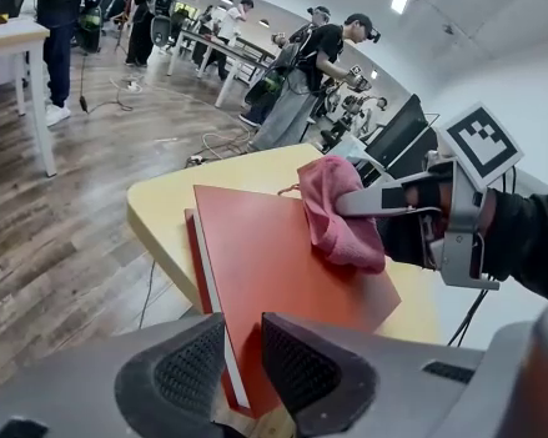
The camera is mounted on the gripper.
checking depth order, point 227,283 or point 407,253 nearer the camera?

Point 227,283.

Point 276,327 is how far from the camera (cm)?

Approximately 9.3cm.

Depth of point 280,227 from the viewer (cm)?

Approximately 18.0cm.

Estimate the camera's range to point 140,140. (in cm)

Approximately 112.6cm.

Are the camera and point 174,92 separated by more than 320cm?

No.

How far is point 71,253 from me, looking through this camera (cm)?

Approximately 52.6cm.

